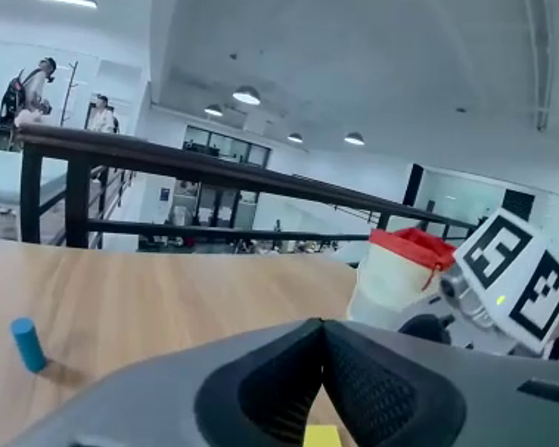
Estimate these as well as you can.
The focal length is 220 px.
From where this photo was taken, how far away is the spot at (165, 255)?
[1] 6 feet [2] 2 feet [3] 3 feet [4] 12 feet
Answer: 2
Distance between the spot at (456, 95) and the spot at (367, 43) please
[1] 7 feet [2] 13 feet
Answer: 1
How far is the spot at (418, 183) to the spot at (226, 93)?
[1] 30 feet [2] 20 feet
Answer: 2
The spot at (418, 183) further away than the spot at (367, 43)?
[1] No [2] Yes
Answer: 2
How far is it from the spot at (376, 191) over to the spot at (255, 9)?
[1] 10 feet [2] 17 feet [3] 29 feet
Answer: 2
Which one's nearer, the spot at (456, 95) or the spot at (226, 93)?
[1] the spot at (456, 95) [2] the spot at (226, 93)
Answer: 1
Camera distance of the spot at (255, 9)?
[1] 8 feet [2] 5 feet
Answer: 1
